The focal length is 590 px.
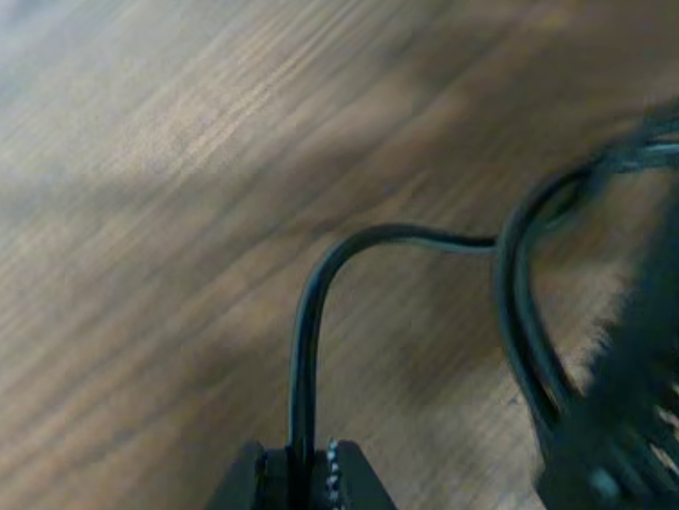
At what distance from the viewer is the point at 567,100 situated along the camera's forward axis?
0.755 ft

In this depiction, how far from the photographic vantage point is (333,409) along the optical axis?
0.193 meters

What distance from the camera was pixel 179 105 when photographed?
0.265m

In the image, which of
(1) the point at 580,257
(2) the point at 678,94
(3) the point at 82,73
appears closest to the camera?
(1) the point at 580,257

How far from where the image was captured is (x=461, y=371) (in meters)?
0.192

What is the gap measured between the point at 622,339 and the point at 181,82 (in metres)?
0.235

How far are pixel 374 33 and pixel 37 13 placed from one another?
194 mm

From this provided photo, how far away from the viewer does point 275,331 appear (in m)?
0.209

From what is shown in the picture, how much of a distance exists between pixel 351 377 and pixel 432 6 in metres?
0.169

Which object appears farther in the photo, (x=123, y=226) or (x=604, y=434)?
(x=123, y=226)

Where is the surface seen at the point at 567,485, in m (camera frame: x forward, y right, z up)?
(0.105, 0.040, -0.041)

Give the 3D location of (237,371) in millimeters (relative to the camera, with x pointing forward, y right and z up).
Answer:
(204, -36, -41)

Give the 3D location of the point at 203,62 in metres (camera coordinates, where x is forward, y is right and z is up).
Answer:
(0.275, -0.065, 0.091)

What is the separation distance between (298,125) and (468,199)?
3.08 inches

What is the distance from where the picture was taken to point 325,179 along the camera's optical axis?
23.3 cm

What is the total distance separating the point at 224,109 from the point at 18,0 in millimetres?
167

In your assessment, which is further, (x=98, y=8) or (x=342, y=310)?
(x=98, y=8)

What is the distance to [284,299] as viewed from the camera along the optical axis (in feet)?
0.701

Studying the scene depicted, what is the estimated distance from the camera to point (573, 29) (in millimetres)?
244

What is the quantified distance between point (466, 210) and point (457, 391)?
6.6cm

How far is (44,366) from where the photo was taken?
0.219 metres

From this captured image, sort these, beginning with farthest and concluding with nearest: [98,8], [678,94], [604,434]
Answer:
[98,8] > [678,94] > [604,434]
